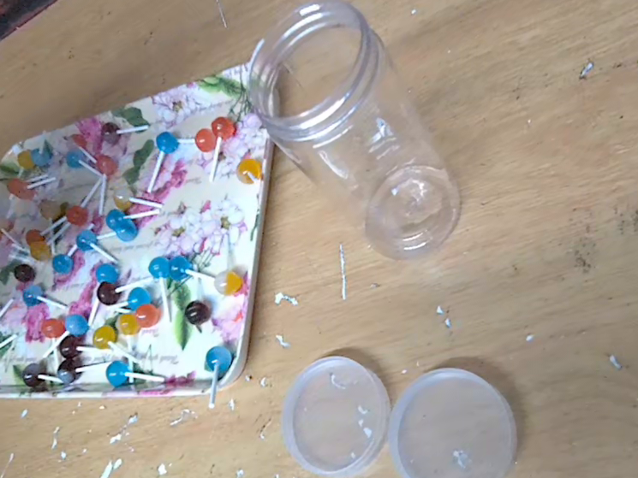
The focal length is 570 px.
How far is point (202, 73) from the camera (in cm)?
43.4
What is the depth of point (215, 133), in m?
0.390
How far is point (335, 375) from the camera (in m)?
0.297
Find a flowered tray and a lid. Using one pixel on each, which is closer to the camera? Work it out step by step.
Flowered tray: pixel (177, 203), depth ≈ 39.6 cm
Lid: pixel (451, 417), depth ≈ 26.2 cm
Comparison: 26.2 < 39.6
Closer: lid
